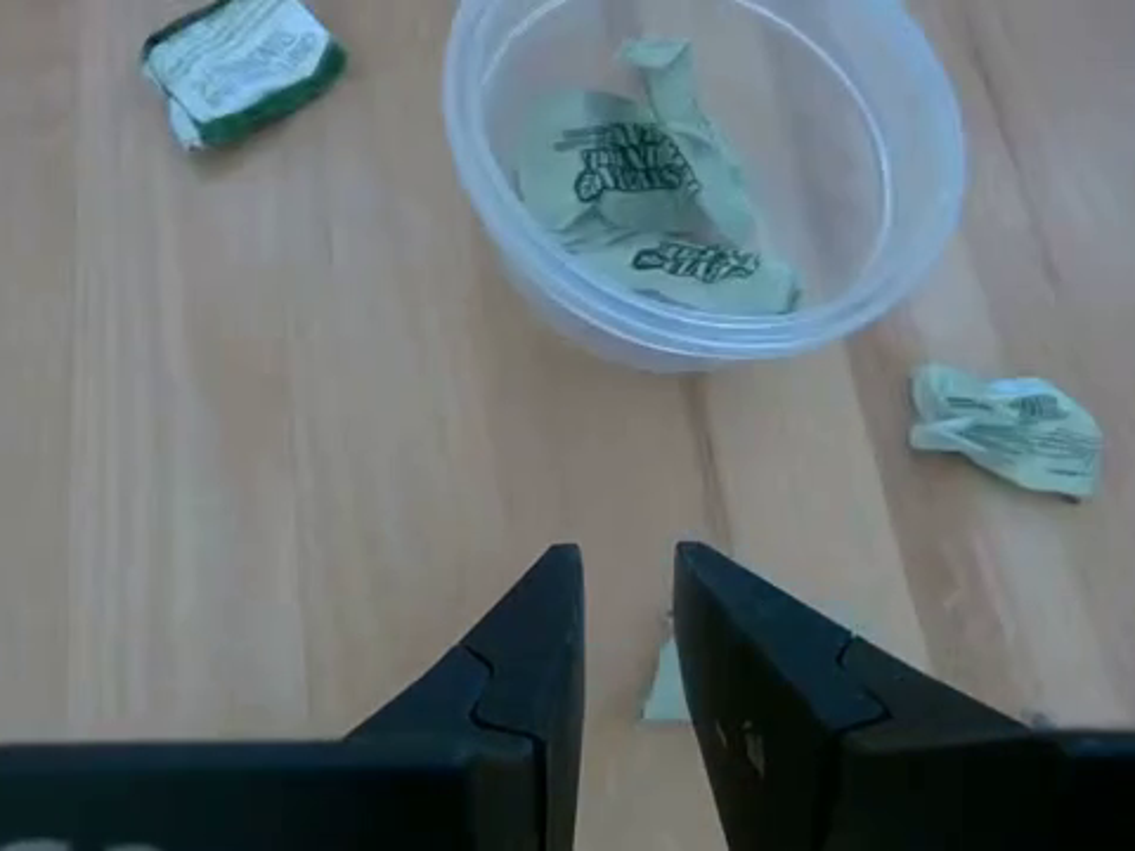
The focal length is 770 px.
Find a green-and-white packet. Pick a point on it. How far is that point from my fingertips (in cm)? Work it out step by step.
Where the fingertips would meet: at (624, 568), depth ≈ 11.0 cm
Green-and-white packet: at (1006, 421), depth ≈ 18.9 cm
Ahead = object depth - fingertip depth = 18.9 - 11.0 = 7.9 cm
Right of the fingertips ≈ 10.3 cm
Down from the fingertips ≈ -2.2 cm
Straight-line distance = √(ahead² + right² + down²) = √(7.9² + 10.3² + (-2.2)²) = 13.2 cm
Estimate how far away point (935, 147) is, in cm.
16.0
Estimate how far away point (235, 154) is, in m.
0.189
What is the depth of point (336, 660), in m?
0.159
